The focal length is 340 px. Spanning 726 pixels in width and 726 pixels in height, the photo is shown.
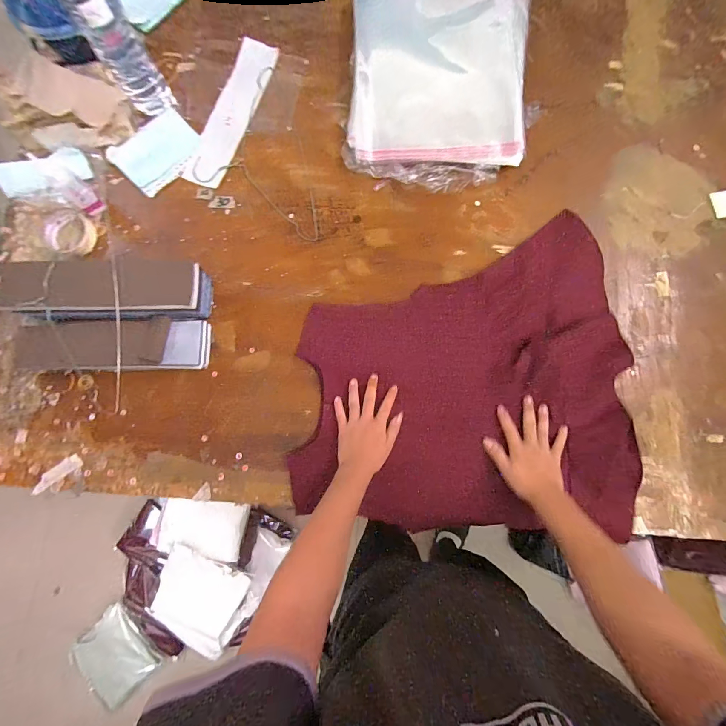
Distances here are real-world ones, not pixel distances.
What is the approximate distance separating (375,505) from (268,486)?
0.617 ft

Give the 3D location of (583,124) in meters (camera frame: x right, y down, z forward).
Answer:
(0.424, -0.458, 0.651)

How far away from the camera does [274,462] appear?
1.943 ft

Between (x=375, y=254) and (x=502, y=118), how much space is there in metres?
0.34

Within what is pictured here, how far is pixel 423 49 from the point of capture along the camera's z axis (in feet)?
2.18

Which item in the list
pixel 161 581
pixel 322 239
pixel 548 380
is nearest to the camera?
pixel 548 380

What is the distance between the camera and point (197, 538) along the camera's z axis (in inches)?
42.91

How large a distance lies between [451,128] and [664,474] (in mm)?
719

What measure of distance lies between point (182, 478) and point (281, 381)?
9.40 inches

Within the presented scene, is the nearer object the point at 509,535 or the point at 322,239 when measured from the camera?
the point at 322,239

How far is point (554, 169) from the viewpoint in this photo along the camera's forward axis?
63.9cm

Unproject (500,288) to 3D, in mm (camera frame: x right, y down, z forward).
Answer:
(253, -135, 618)

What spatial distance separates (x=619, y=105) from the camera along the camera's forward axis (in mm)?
658

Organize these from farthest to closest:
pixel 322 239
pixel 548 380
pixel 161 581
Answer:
pixel 161 581 → pixel 322 239 → pixel 548 380

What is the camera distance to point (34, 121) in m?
0.63

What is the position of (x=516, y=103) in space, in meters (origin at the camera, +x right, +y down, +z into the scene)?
(0.285, -0.480, 0.631)

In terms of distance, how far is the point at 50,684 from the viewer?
142.5cm

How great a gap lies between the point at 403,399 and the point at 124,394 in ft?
1.64

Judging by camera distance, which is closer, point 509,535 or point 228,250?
point 228,250

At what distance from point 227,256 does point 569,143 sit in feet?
2.25

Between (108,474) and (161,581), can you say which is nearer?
(108,474)

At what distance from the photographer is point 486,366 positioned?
591 millimetres

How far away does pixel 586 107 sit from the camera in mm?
661
